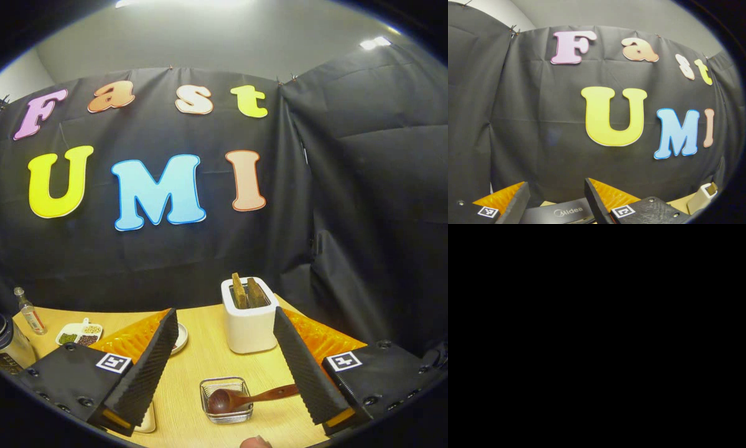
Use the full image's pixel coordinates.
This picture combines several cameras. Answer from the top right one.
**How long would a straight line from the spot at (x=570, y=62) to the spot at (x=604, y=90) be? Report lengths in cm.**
30.4

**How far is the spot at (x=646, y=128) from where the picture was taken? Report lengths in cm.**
65.1

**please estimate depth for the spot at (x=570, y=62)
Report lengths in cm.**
73.9

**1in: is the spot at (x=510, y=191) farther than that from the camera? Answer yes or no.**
yes

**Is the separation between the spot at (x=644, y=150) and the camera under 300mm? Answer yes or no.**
no

